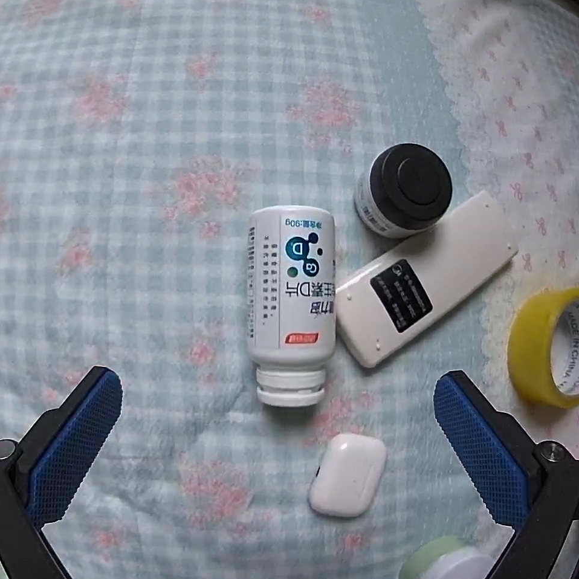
> To centre the white remote located at <418, 281>, which direction would be counterproductive to pan, left or right?
left
> Starting at the white bottle located at <291, 274> in the picture, which horizontal direction leads away from the white remote located at <418, 281>, left or right?
left
> If each object's y is its pixel distance from the top edge of the image, which is farther from zero, the black-lidded jar located at <405, 191> or the white remote located at <418, 281>?
the white remote
> When the white bottle located at <291, 274> and the black-lidded jar located at <405, 191> are slid together sideways, which edge of the black-lidded jar located at <405, 191> makes contact, right or left?
left
